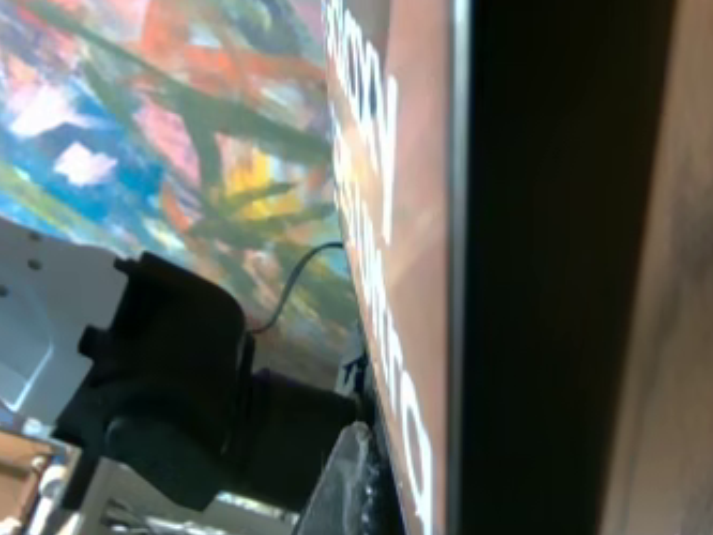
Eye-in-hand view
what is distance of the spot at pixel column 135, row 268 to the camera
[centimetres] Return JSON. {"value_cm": 32.2}
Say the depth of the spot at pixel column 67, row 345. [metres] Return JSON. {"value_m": 0.294}
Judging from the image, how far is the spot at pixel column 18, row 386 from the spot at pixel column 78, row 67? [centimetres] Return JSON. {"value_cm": 89.8}
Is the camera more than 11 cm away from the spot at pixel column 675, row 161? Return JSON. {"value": true}
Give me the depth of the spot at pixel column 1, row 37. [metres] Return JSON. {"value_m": 1.038}
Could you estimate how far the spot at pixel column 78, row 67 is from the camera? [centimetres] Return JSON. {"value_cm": 105.5}
